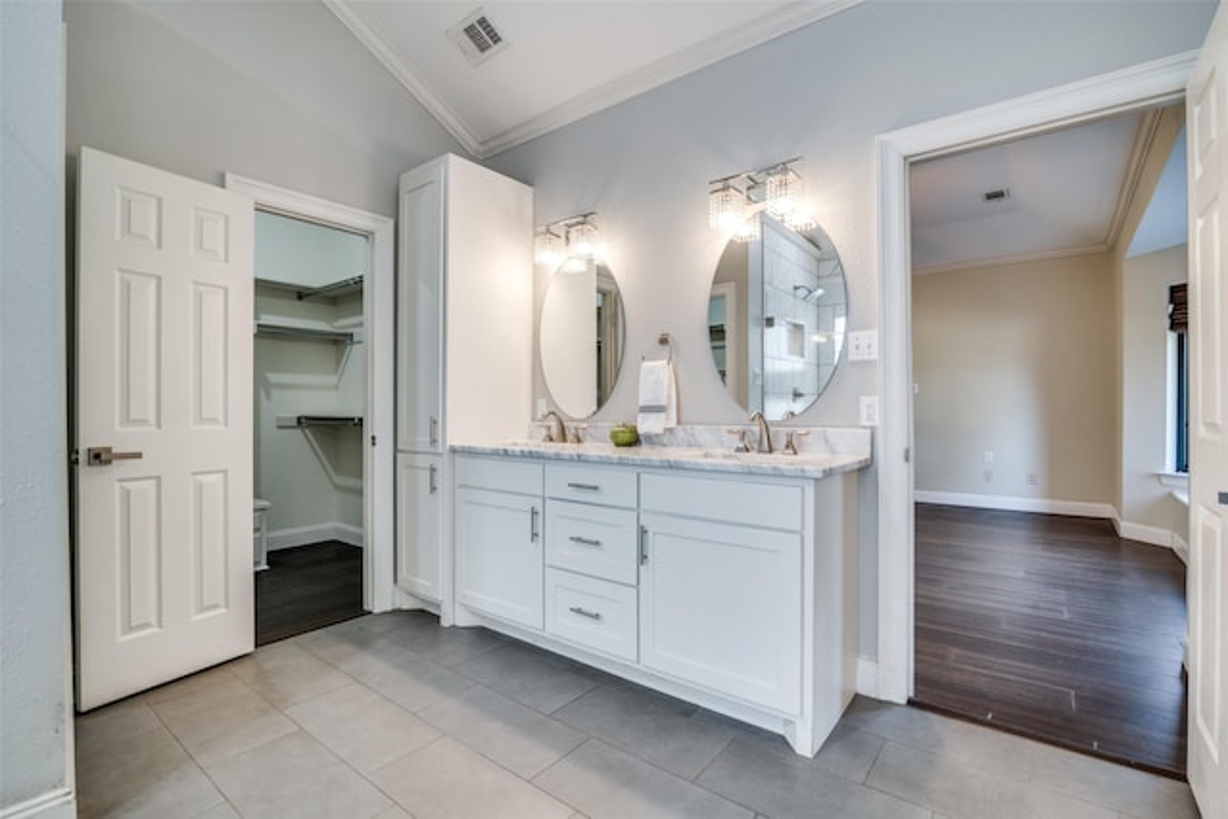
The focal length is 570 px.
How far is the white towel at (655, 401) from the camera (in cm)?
272.3
